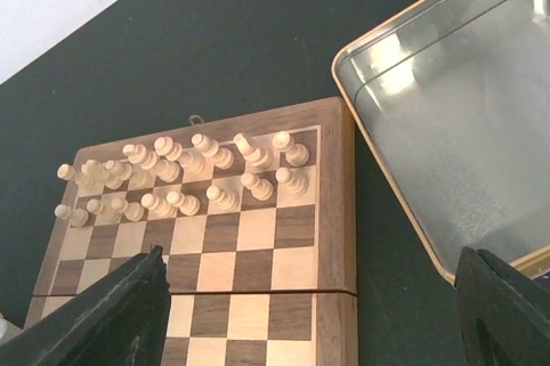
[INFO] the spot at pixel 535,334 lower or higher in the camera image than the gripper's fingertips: lower
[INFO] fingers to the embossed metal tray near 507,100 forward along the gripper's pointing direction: 221 millimeters
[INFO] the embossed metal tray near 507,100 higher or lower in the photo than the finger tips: higher
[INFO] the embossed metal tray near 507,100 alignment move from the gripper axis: 140 millimeters to the right, then 52 millimeters down
